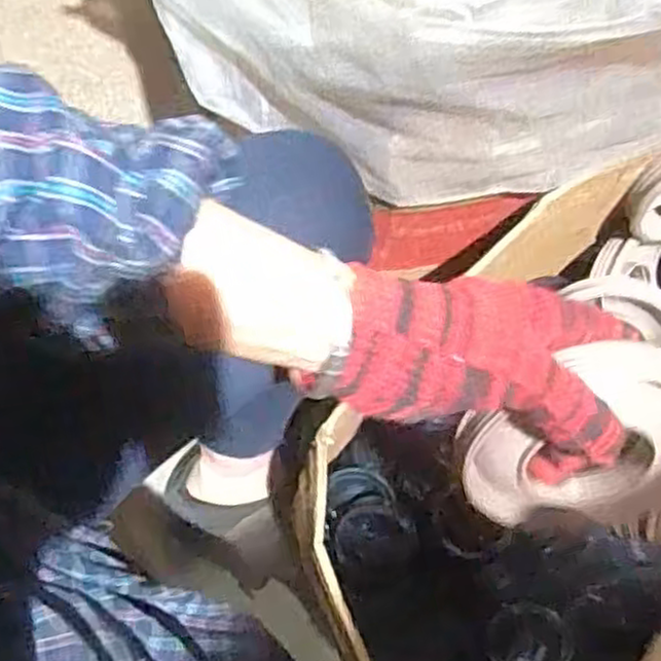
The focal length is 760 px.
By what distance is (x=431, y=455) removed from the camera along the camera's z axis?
2.238 feet

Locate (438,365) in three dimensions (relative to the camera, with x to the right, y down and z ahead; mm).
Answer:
(44, 16, 316)

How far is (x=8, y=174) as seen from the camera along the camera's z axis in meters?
0.288

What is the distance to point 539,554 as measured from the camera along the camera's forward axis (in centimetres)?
62.5

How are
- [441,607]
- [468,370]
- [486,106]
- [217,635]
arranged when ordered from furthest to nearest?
[441,607], [217,635], [486,106], [468,370]

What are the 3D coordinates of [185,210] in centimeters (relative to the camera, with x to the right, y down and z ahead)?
(-5.5, -4.4, 29.6)

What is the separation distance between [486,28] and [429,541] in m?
0.413

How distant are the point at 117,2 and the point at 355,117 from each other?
755 mm

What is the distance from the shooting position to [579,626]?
60.2 cm

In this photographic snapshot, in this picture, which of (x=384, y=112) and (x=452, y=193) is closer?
(x=384, y=112)

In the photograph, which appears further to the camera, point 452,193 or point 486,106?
point 452,193

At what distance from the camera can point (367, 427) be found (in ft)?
2.317

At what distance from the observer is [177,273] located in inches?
12.16

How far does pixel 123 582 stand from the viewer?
44.1 centimetres

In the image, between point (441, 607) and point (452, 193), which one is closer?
point (452, 193)

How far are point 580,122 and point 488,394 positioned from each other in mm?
239

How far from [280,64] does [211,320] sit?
204 mm

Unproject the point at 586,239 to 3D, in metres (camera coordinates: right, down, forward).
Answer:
(0.214, -0.073, 0.656)

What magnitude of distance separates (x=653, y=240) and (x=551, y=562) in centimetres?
28.8

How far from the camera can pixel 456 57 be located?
0.400 metres

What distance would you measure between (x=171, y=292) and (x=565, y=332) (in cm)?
18.1

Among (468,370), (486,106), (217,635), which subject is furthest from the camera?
(217,635)

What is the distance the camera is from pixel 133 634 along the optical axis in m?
0.442
